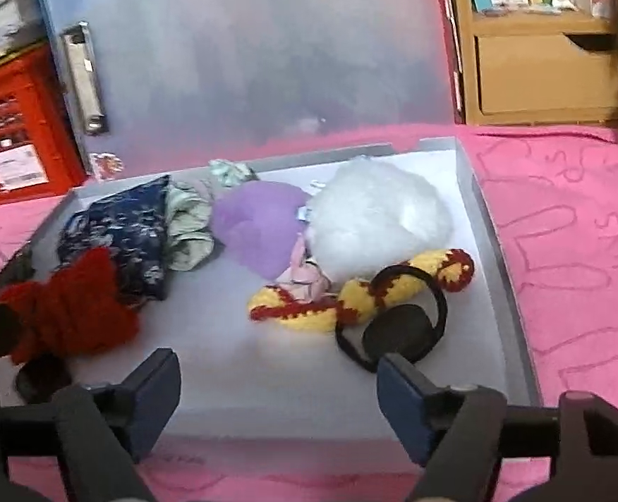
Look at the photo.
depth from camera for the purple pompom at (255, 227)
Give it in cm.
29 centimeters
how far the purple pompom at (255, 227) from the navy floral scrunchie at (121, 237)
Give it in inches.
3 inches
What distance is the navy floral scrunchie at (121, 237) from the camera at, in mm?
301 millimeters
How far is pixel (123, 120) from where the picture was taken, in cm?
42 centimeters
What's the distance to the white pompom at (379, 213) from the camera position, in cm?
27 centimeters
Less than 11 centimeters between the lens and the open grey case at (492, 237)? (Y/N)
N
